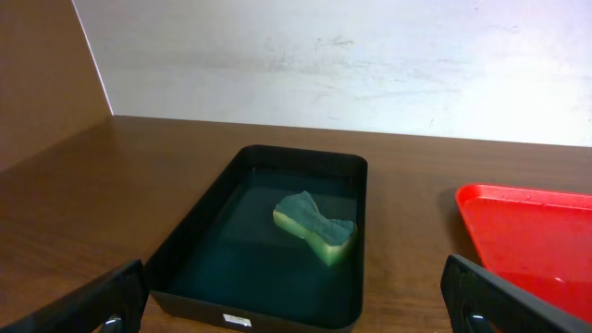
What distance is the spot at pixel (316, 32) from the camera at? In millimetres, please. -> About 535 mm from the camera.
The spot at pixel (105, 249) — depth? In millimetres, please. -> Around 338 mm.
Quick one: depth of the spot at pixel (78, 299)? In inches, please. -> Looks like 2.7 in.
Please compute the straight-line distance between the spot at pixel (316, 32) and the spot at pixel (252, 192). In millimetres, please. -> Just about 313 mm.
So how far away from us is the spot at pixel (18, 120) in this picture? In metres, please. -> The depth is 0.518 m.
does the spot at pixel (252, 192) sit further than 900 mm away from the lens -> No
